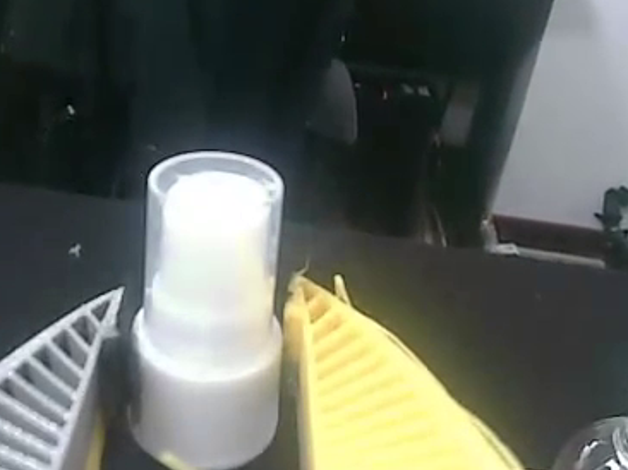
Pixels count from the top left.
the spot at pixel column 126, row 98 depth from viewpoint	62.9 centimeters.
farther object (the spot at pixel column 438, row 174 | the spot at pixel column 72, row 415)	The spot at pixel column 438, row 174.
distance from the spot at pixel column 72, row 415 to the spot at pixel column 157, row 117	55.9 centimeters.
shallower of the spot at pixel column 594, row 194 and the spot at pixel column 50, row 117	The spot at pixel column 50, row 117.
